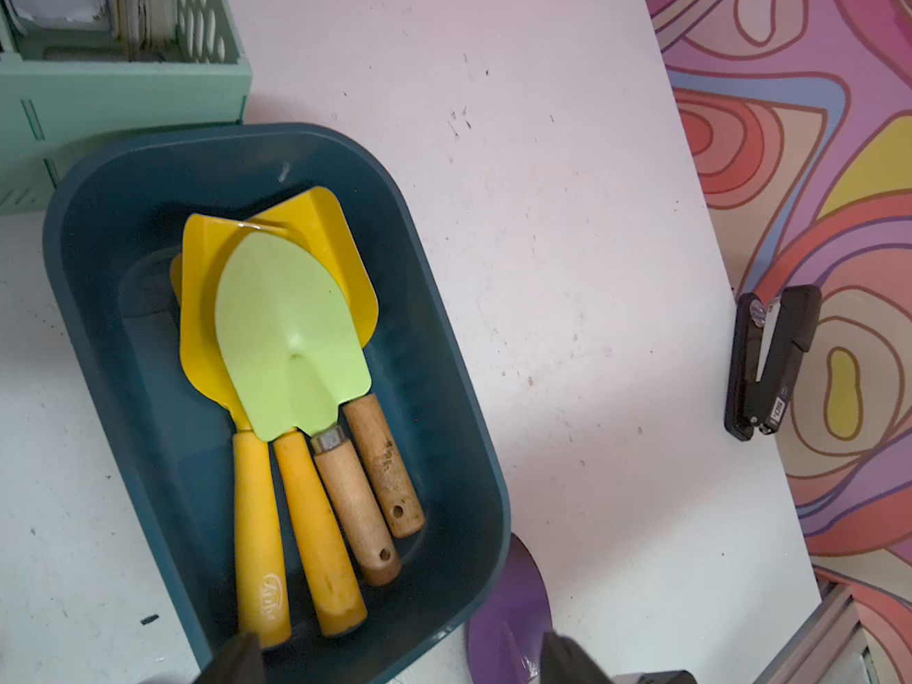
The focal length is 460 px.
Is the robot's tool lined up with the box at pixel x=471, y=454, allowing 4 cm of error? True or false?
False
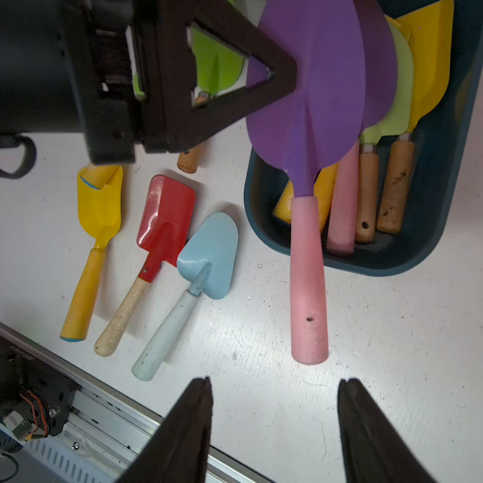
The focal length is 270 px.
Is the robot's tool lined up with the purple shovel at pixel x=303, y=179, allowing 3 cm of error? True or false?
False
